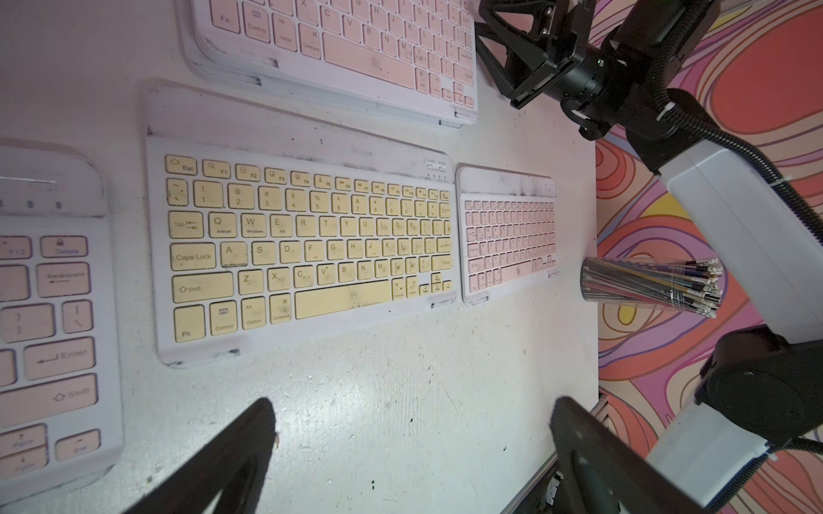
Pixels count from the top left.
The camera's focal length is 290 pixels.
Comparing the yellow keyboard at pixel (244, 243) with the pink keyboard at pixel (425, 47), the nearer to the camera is the yellow keyboard.
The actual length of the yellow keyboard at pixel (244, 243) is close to 238 mm.
